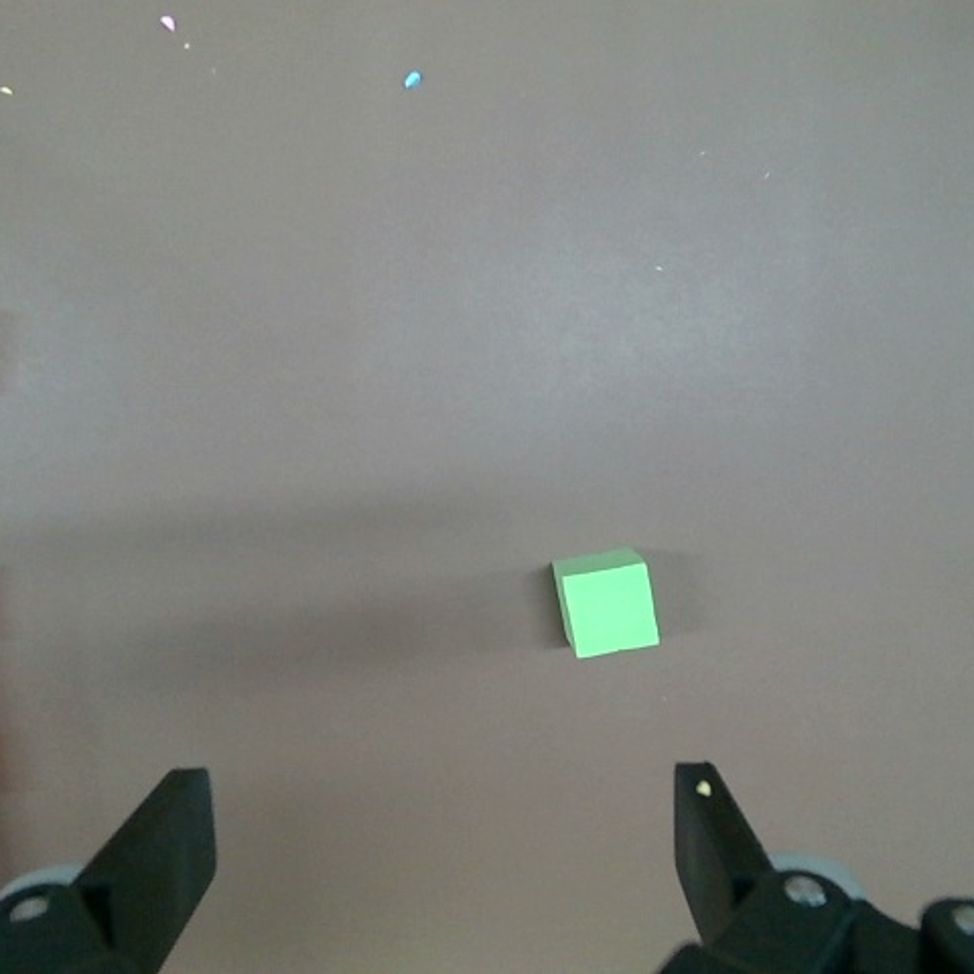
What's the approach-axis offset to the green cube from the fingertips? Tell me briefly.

14.8 inches in the pointing direction.

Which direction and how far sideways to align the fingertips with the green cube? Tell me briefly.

Roughly 3.6 inches to the right.

